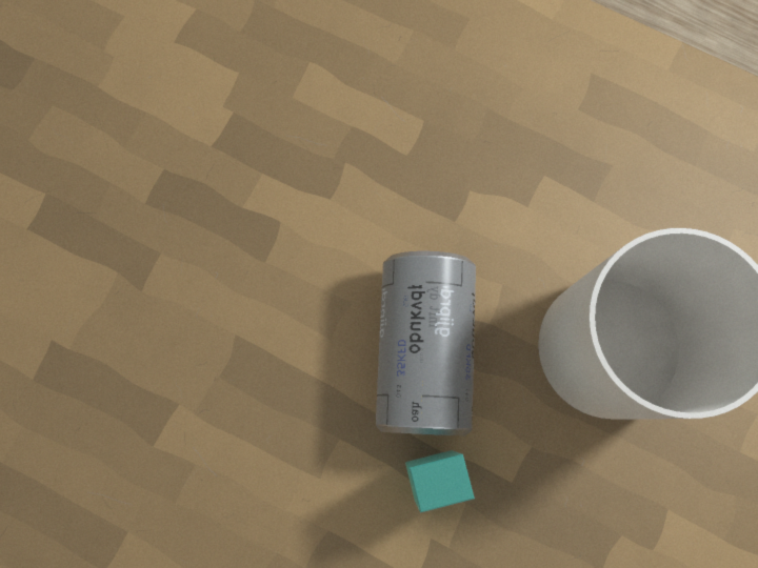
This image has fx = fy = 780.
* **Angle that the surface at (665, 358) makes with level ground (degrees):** 0
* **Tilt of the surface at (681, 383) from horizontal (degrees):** 89
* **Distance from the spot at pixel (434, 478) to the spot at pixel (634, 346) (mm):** 192
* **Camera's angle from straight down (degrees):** 10
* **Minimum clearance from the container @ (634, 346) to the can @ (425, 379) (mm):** 51
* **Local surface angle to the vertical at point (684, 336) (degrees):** 1
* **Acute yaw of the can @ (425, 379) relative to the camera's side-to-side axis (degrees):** 87
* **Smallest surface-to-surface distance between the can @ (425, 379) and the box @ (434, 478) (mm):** 11
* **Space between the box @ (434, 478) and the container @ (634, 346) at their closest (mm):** 87
